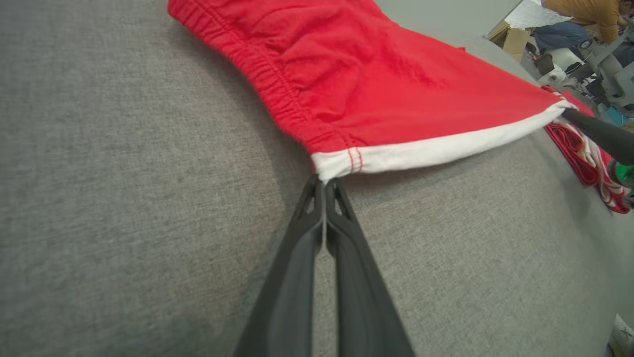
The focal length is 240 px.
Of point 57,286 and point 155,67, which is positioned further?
point 155,67

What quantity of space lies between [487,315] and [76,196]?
0.205m

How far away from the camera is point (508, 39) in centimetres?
112.9

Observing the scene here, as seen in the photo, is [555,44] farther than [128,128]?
Yes

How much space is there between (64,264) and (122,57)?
9.8 cm

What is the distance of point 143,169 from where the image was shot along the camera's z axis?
97 millimetres

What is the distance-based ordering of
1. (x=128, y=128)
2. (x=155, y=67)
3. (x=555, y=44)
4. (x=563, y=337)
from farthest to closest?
1. (x=555, y=44)
2. (x=563, y=337)
3. (x=155, y=67)
4. (x=128, y=128)

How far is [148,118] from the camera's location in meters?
0.108

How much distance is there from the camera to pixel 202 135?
0.374 ft

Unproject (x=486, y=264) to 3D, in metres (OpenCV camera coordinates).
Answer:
(0.110, 0.059, 0.151)

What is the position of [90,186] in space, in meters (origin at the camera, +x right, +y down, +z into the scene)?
(-0.082, 0.005, 0.087)

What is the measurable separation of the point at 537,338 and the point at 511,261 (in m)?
0.048

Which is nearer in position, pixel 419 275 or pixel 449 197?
pixel 419 275

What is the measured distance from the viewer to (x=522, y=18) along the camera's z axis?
1.014 metres

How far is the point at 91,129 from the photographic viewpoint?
9.6 centimetres

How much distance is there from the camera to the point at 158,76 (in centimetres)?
12.1

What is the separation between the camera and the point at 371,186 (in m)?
0.140

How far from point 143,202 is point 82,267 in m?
0.027

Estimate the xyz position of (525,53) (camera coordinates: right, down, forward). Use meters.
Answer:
(1.765, -0.993, 1.926)

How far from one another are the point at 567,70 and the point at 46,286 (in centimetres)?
285.8

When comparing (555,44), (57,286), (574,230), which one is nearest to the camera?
(57,286)

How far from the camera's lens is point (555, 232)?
0.662ft

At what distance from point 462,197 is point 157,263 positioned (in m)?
0.182
